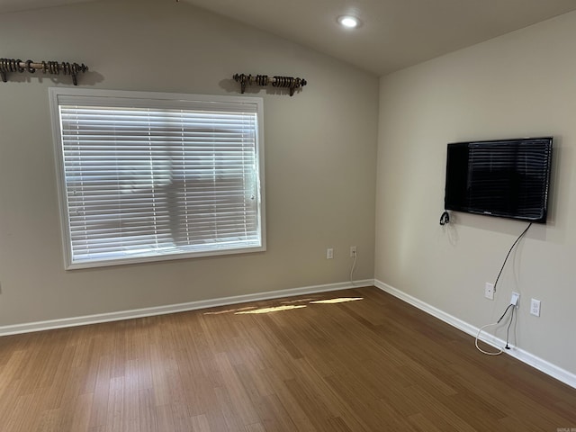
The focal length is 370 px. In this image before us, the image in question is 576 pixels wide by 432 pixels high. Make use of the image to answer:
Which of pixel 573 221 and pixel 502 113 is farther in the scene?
pixel 502 113

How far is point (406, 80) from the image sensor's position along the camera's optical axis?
143 inches

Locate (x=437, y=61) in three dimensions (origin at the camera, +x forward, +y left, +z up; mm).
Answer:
(3221, -1303, 1343)

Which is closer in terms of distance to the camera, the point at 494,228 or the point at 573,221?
the point at 573,221

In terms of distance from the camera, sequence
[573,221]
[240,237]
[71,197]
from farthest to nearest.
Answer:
[240,237]
[71,197]
[573,221]

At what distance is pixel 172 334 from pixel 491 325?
8.41ft

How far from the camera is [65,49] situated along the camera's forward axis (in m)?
3.01

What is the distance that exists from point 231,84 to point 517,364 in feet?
10.7

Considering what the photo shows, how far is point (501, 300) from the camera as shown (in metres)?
2.78

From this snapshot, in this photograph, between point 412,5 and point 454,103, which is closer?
point 412,5

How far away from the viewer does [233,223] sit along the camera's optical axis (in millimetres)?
3699

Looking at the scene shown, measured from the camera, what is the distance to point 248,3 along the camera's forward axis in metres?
3.03

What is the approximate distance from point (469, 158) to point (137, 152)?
9.21ft

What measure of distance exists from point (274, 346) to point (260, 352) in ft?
0.44

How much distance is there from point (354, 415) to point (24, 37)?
361 centimetres

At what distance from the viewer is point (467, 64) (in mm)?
2934

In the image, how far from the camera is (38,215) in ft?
10.1

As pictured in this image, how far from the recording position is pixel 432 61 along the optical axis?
10.8 ft

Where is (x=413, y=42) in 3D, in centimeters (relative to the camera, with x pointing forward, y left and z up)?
(305, -103, 143)

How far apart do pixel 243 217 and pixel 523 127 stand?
2.46 meters

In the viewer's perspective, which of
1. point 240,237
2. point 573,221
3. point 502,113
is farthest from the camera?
point 240,237

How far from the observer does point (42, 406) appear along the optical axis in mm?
2182

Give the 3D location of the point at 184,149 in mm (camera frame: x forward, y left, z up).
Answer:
(3443, 958, 615)
